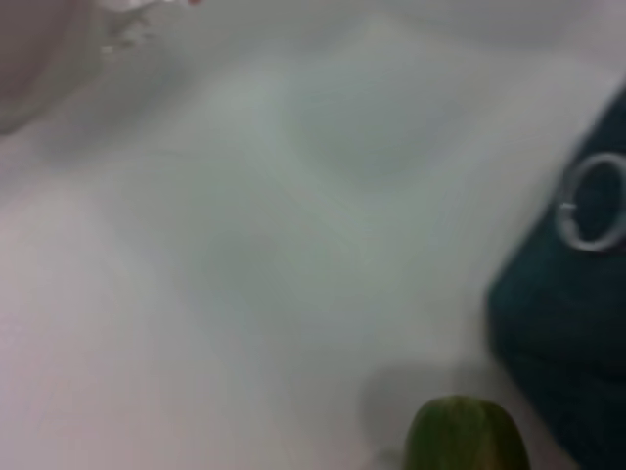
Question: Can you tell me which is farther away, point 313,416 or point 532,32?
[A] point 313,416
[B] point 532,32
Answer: B

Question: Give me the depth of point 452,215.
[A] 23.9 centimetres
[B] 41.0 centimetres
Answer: A

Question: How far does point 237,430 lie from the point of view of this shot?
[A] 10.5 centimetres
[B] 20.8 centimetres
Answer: B

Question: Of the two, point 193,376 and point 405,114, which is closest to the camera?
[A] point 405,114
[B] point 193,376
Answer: B

